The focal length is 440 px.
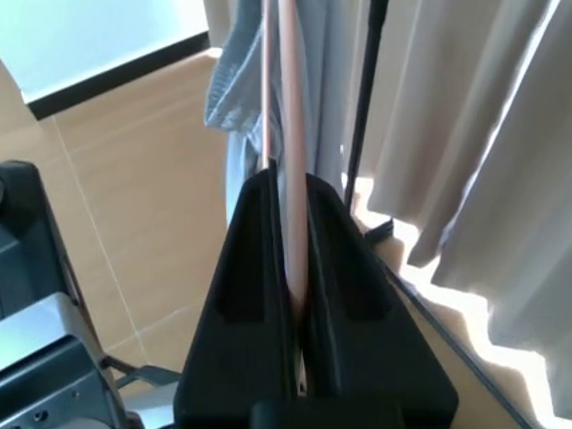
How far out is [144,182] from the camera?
59.91 inches

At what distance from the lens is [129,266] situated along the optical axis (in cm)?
134.9

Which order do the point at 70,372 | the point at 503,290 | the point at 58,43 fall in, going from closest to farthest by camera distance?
the point at 70,372 → the point at 503,290 → the point at 58,43

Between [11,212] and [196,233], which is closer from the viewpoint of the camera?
[11,212]

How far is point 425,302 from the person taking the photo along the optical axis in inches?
45.70

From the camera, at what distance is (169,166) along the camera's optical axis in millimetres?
1542

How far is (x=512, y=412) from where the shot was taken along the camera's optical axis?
39.42 inches

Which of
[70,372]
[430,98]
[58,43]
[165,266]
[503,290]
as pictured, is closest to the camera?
[70,372]

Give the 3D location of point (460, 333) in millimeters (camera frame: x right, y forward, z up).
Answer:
(428, 1108, -293)

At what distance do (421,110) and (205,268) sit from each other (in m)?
0.766

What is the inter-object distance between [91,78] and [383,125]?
1365 mm

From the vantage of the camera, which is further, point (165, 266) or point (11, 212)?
point (165, 266)

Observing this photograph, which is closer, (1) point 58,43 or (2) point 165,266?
(2) point 165,266

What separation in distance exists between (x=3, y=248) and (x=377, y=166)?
0.911 meters

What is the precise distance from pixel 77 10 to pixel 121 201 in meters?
0.829

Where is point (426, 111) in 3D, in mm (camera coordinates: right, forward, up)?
(271, 858, 199)

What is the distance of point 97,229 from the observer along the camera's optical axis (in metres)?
1.441

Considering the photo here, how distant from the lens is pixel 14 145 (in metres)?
1.727

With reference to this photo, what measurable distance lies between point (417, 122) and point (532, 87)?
0.231 meters

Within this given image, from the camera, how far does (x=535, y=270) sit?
0.924 metres

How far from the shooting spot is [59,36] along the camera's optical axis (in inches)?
66.81

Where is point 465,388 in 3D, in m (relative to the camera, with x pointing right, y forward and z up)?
(0.413, 1.040, -0.402)

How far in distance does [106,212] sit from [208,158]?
0.403 metres
